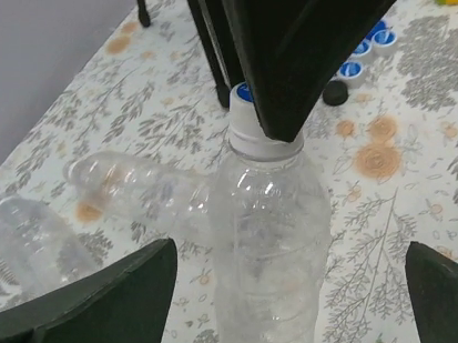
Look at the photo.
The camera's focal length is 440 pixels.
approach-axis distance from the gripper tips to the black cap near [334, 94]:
12.2 inches
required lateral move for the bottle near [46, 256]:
left
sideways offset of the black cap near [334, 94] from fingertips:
1.7 inches to the right
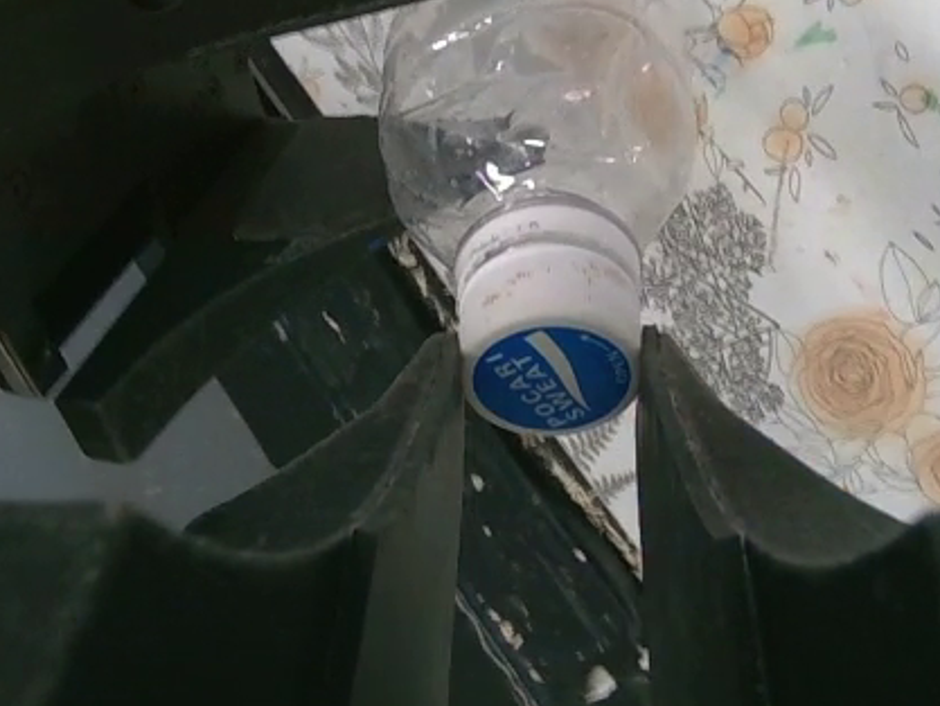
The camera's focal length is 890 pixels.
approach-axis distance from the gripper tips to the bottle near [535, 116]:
1.5 inches
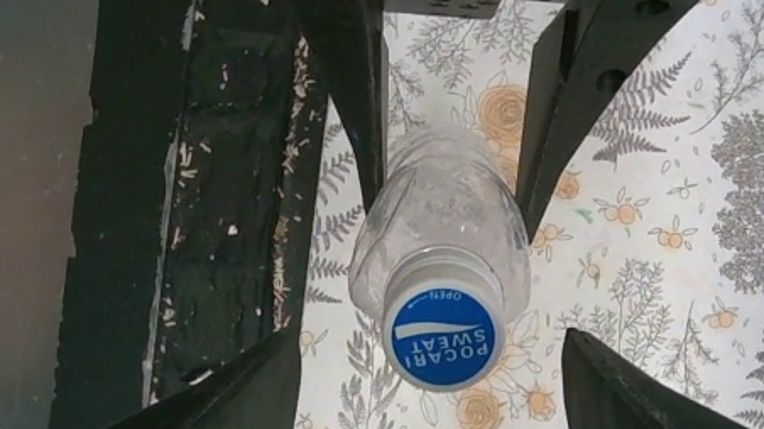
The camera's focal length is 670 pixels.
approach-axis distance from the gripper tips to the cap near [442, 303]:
0.4 inches
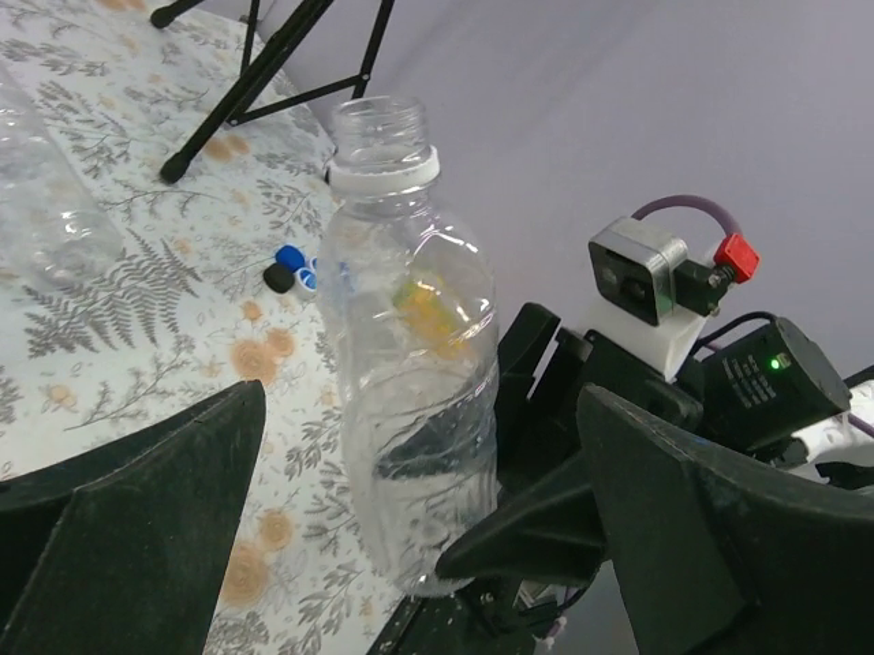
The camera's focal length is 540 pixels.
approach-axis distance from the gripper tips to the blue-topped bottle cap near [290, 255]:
13.0 inches
